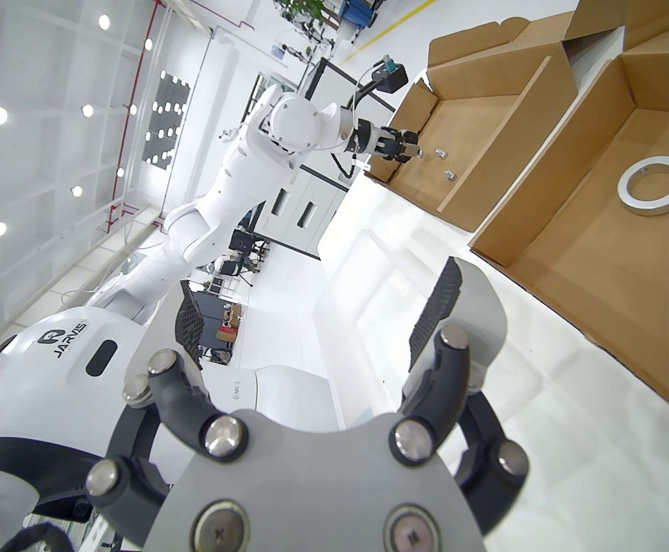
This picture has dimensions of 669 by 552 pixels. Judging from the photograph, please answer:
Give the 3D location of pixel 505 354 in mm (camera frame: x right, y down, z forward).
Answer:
(198, 92, 256)

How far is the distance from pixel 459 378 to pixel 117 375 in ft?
1.599

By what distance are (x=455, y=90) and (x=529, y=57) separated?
186 millimetres

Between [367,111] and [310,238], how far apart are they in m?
0.612

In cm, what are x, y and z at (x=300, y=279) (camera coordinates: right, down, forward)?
(-25.4, 14.8, 311.0)

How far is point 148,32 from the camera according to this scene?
4.240 m

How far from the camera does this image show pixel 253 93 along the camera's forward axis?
16.578 feet

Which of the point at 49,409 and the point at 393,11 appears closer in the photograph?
the point at 49,409

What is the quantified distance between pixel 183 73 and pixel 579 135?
6.548 meters

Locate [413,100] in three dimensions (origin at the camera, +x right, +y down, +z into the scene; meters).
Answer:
(0.201, -0.360, 0.519)

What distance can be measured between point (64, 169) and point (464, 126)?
592.9 cm

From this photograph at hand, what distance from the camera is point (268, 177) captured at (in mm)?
412

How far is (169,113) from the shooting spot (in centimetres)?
490.9

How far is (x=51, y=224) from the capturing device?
13.608ft

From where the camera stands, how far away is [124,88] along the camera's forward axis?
441.2 centimetres

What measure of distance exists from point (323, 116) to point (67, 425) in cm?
55.7

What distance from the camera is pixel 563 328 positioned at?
8.59 inches

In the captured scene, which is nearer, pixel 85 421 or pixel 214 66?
pixel 85 421

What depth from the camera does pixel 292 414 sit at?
17.55 inches

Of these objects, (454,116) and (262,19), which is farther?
(262,19)

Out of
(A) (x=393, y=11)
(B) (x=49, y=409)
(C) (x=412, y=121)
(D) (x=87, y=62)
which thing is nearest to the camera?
(B) (x=49, y=409)

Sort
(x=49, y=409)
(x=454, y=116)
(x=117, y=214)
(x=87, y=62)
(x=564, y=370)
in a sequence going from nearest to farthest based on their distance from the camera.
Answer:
1. (x=564, y=370)
2. (x=49, y=409)
3. (x=454, y=116)
4. (x=87, y=62)
5. (x=117, y=214)

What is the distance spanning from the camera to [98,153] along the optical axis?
4.479 metres
